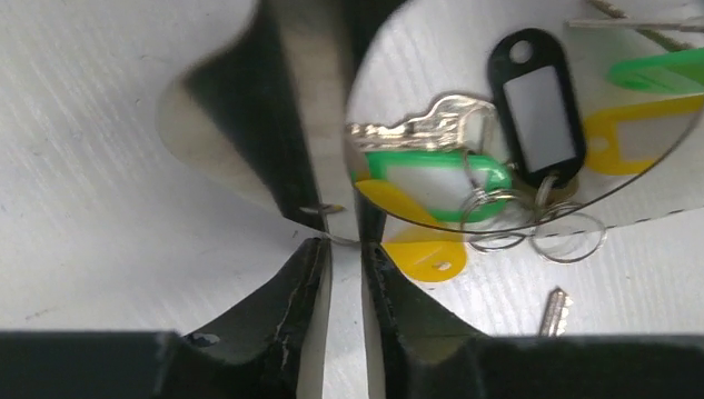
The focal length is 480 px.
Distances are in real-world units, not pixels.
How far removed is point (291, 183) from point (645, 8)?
0.097 metres

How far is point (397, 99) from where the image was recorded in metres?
0.121

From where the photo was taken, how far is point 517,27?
11.4 cm

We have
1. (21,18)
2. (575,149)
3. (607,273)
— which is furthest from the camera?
(607,273)

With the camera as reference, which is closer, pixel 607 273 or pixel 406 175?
pixel 406 175

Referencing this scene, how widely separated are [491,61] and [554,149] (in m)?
0.031

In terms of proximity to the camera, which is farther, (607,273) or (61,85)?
(607,273)

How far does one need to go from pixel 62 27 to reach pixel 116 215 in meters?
0.048

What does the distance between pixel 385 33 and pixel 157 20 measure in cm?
5.2

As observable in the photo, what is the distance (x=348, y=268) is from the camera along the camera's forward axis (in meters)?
0.142

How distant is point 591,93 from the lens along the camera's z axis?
0.403ft

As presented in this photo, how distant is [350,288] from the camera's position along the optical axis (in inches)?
5.71

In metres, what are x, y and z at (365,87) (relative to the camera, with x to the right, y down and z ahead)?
(0.003, -0.028, 0.119)

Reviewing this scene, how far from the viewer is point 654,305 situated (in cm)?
15.7

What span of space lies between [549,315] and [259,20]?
12.4cm

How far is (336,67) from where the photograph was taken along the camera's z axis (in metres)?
0.116

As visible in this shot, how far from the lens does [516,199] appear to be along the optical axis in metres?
0.134

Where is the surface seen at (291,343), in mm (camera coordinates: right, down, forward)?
(-9, 21, 72)

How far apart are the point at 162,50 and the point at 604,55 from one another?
10.6 cm

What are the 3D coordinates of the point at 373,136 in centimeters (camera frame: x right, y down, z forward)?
(0.5, -1.6, 12.5)

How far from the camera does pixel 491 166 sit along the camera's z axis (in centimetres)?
12.9

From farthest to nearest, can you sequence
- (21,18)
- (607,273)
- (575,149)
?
(607,273) > (575,149) > (21,18)
